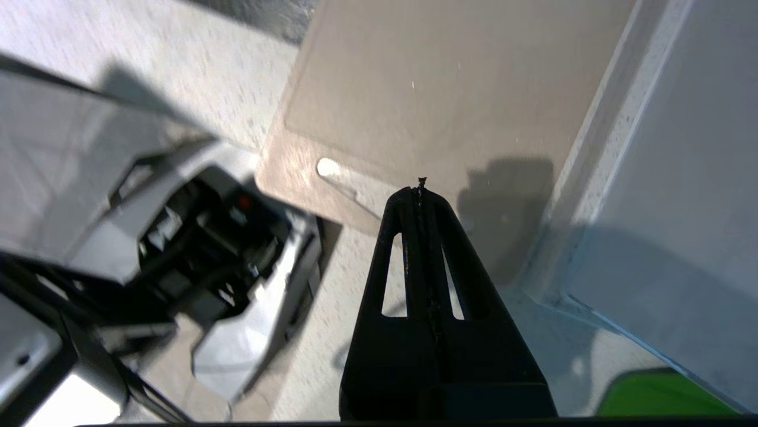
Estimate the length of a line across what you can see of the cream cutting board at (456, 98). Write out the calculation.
Physical size ≈ 24.5 cm
Endpoints: (305, 38), (575, 147)
Size in the image = √((575 - 305)² + (147 - 38)²) = 291 px
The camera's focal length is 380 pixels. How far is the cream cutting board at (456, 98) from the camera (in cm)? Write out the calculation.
Distance = focal length · physical size / size in the image = 380 · 24.5 / 291 = 32.0 cm
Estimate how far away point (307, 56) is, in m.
0.327
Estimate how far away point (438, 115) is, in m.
0.324
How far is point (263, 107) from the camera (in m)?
0.340
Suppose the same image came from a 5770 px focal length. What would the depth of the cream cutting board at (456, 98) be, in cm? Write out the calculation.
Distance = focal length · physical size / size in the image = 5770 · 24.5 / 291 = 485.8 cm
